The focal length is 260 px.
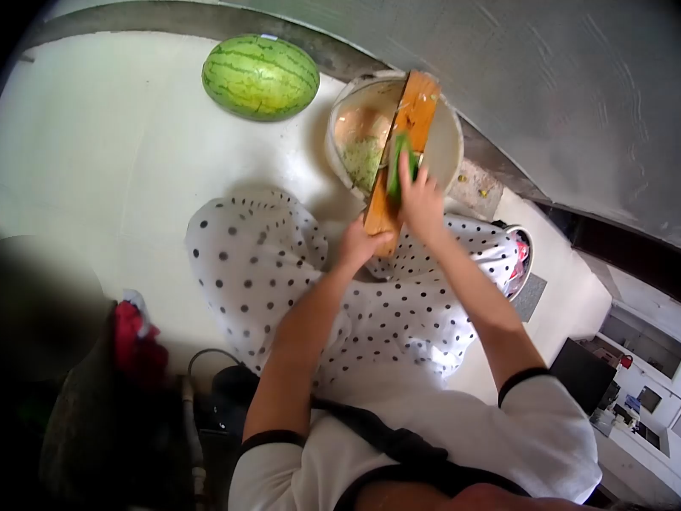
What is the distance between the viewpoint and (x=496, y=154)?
638mm

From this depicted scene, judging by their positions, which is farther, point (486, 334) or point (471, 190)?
point (471, 190)

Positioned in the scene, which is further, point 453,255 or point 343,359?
point 343,359

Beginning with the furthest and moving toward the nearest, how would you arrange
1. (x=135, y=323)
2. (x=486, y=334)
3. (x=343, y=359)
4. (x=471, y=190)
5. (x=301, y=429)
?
(x=471, y=190)
(x=135, y=323)
(x=343, y=359)
(x=486, y=334)
(x=301, y=429)

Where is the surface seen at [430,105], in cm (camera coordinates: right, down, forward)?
(17.2, -30.1, 43.7)

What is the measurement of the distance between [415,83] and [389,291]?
1.352 feet

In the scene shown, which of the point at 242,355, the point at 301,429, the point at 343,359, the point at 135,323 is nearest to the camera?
the point at 301,429

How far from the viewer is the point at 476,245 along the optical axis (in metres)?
0.48

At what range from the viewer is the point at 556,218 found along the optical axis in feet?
3.39

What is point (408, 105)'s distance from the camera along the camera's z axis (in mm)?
426

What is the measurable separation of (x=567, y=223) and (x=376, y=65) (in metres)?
1.40

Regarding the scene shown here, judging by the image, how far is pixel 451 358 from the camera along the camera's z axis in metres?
0.47

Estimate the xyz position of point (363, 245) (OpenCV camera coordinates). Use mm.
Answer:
(40, -17, 450)

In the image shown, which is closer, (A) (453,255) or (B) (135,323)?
(A) (453,255)

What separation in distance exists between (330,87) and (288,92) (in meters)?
0.22

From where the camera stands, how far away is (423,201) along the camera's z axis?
1.277ft

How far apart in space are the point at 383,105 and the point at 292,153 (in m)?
0.29

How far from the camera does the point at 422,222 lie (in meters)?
0.38

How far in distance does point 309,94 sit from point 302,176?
9.43 inches

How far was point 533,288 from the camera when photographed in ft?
3.81

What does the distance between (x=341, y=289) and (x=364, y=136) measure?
467mm

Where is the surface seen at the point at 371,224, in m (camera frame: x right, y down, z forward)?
(0.057, -0.058, 0.479)

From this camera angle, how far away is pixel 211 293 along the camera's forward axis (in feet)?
1.01
